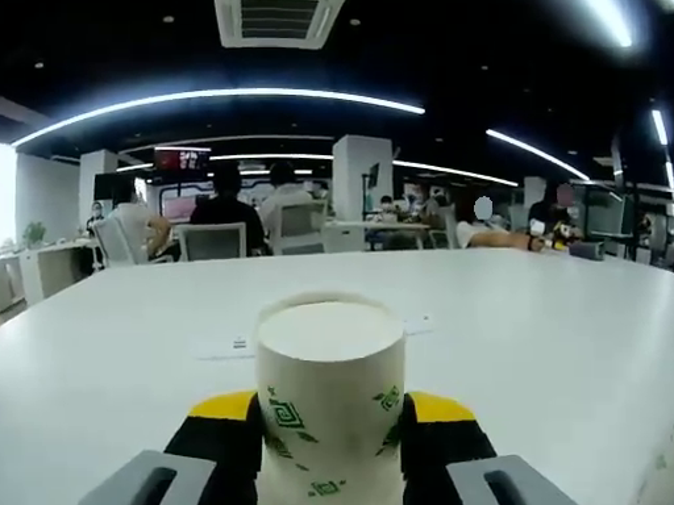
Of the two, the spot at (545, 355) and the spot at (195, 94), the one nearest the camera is the spot at (545, 355).
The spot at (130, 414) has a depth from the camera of 14 centimeters.
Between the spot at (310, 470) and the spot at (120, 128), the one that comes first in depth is the spot at (310, 470).
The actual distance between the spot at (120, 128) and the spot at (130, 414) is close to 601 centimeters.
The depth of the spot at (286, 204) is 217 centimeters.
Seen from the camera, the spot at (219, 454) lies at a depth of 6 centimeters.
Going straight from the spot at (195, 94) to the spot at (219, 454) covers 416 centimeters.
